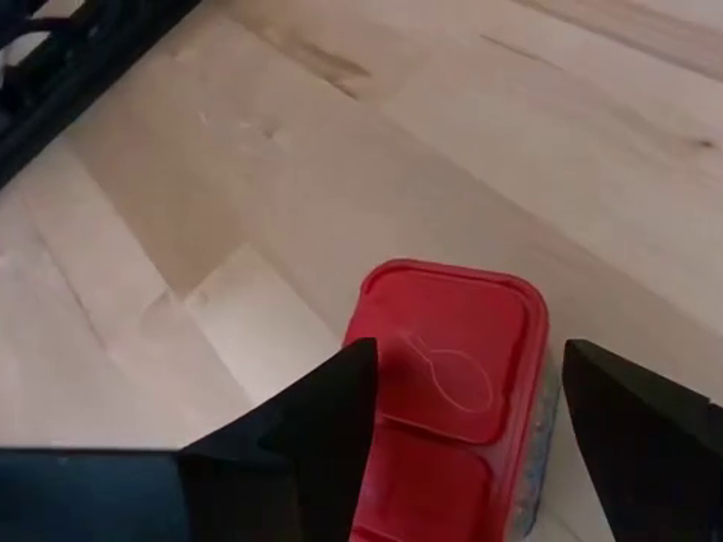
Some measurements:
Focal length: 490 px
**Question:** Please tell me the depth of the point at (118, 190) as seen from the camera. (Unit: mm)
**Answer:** 326 mm

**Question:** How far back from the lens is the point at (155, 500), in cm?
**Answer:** 4 cm

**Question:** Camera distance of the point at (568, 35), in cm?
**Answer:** 24 cm

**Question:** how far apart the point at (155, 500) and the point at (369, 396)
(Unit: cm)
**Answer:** 6 cm

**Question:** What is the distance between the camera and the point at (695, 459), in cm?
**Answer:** 6 cm

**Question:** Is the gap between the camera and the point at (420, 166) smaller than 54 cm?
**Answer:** Yes

